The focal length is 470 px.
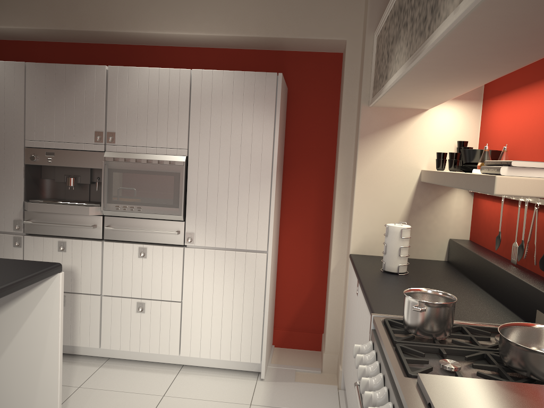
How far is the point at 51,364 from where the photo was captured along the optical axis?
8.55 ft

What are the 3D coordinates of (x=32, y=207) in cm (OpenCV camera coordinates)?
(-178, 5, 350)

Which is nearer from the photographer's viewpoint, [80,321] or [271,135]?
[271,135]

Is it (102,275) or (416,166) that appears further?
(102,275)

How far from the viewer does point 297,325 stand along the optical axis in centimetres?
422

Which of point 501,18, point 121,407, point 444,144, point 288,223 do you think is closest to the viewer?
point 501,18

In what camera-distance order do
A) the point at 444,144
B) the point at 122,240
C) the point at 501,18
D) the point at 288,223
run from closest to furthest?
the point at 501,18
the point at 444,144
the point at 122,240
the point at 288,223

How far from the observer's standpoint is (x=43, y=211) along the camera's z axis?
3.50 m

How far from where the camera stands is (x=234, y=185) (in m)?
3.42

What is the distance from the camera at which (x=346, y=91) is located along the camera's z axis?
11.8 ft

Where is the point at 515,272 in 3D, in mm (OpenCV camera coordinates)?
(1205, 352, 2331)

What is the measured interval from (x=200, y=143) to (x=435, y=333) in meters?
2.20

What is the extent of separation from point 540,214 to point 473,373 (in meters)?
1.14

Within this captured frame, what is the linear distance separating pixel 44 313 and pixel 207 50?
99.8 inches

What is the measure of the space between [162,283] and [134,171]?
863mm

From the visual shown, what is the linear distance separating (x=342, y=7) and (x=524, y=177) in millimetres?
2150

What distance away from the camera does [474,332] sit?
1.93m

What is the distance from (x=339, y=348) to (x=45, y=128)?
282cm

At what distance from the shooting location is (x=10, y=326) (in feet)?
8.56

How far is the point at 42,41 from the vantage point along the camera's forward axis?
4.21 m

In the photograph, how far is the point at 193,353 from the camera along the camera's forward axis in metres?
3.55

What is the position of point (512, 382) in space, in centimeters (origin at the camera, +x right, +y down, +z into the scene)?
(72, 54, 141)
